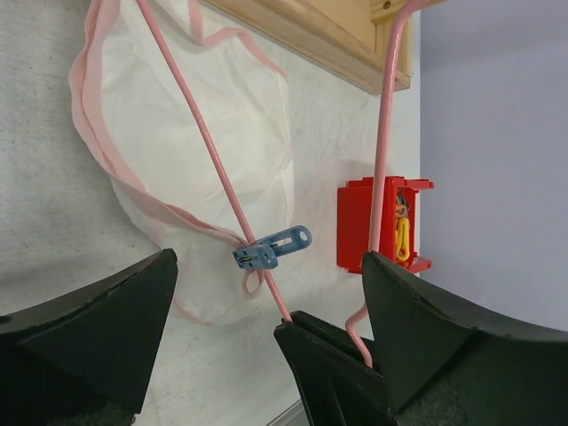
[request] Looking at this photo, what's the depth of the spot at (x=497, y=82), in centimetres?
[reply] Approx. 62.5 cm.
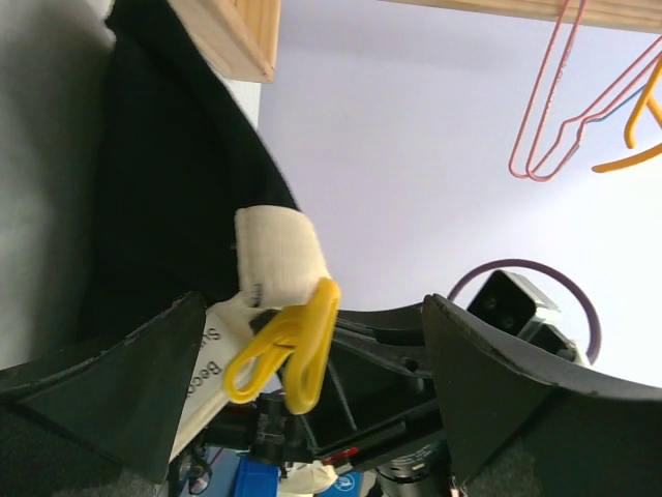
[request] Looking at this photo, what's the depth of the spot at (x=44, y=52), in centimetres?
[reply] Approx. 18.3 cm.
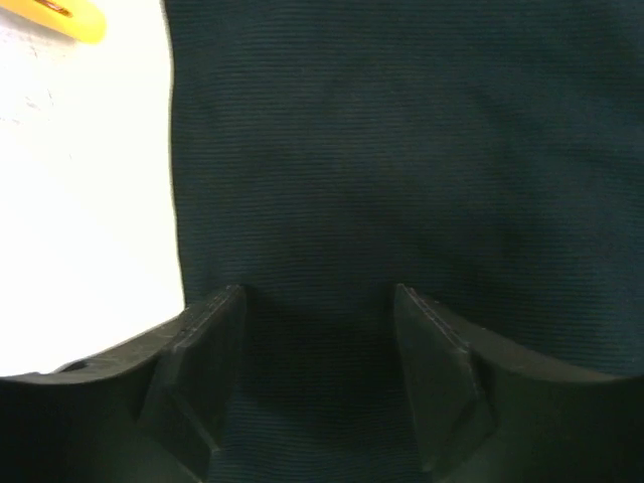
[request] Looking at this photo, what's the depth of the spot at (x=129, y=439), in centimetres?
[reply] Approx. 6.4 cm.
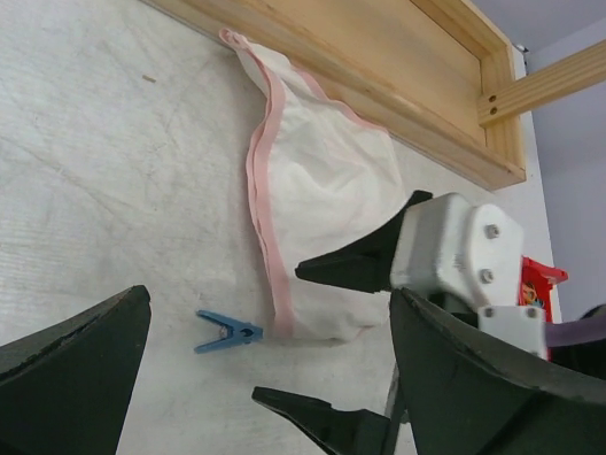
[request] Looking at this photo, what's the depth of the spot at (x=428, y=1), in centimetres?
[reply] Approx. 62.0 cm.
